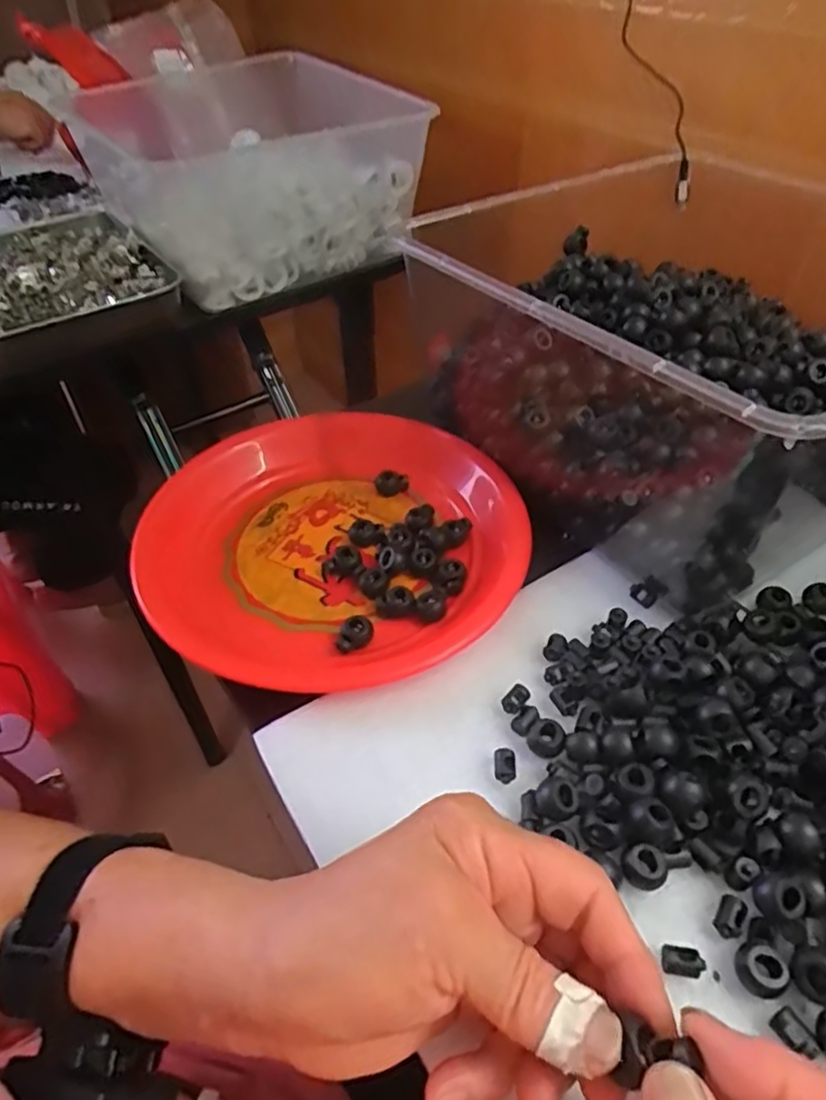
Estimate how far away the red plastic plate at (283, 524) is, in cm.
40.5
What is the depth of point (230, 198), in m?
0.666
